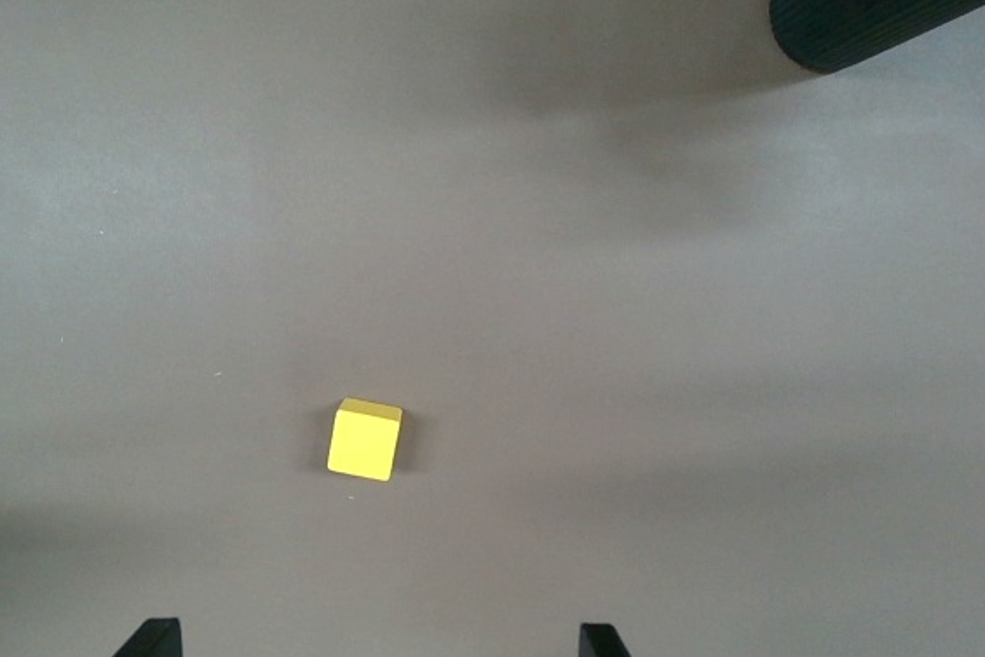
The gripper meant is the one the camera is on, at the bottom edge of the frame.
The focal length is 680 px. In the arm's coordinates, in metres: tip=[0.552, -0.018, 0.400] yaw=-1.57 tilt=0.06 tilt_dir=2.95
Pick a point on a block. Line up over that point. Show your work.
Block: pixel (365, 443)
Going straight down, the gripper lands at: (418, 383)
Error right in the image ≈ -0.041 m
Error up in the image ≈ -0.039 m
Image right, in the arm's axes = (cos(yaw), sin(yaw)) = (cos(-1.57), sin(-1.57)) = (0.001, -1.000)
Image up, in the arm's axes = (-sin(yaw), cos(yaw)) = (1.000, 0.001)
Move = error right × image right + error up × image up = -0.041 × (0.001, -1.000) + (-0.039) × (1.000, 0.001) = (-0.039, 0.041) m
Target = tip + move = (0.552, -0.018) + (-0.039, 0.041) = (0.513, 0.023) m
Length of the move = √((-0.039)² + 0.041²) = 0.057 m
Lined up before the move (within 0.02 m)? 0.057 ≥ 0.02, so no
